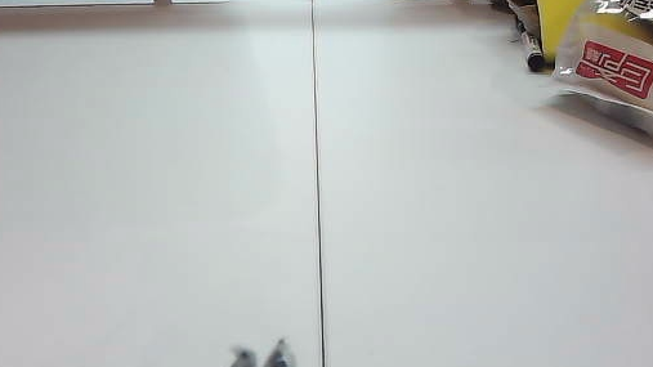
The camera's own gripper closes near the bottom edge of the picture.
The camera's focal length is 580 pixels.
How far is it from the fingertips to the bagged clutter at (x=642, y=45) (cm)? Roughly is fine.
44 cm
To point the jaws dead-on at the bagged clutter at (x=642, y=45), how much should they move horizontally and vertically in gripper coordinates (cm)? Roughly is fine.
24 cm right and 10 cm down
